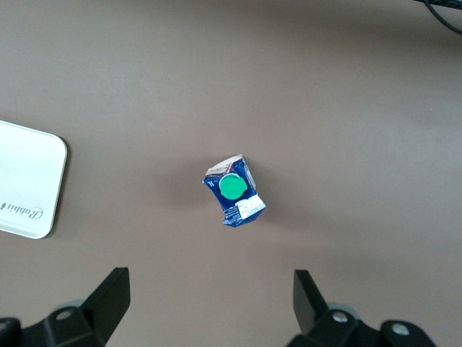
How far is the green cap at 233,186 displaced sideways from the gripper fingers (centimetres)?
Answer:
1.4 centimetres to the right
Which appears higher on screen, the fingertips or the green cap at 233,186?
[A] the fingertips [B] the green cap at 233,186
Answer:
[B]
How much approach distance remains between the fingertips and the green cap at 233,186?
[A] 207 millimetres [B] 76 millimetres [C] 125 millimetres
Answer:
[A]
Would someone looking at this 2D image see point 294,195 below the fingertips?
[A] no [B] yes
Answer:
[A]
